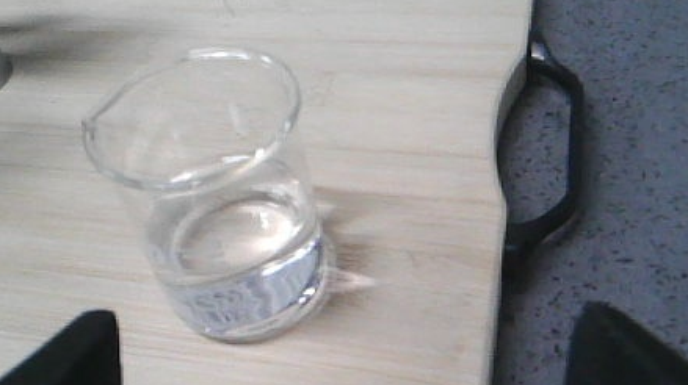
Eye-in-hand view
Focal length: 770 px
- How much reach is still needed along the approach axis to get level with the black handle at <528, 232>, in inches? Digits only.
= 3.8
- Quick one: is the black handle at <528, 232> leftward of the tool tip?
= no
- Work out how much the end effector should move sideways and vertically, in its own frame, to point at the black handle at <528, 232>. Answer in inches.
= 2.0 to the right; 1.1 down
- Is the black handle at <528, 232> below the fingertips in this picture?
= no
